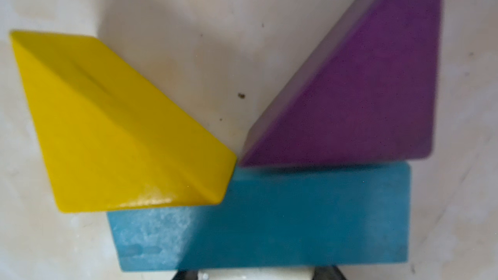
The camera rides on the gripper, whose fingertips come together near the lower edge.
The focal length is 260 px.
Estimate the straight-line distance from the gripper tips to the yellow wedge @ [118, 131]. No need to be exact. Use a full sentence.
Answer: The yellow wedge @ [118, 131] is located 7 cm from the end effector's fingertips.
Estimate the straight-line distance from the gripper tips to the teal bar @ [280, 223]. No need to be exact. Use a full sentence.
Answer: The teal bar @ [280, 223] is located 3 cm from the end effector's fingertips.
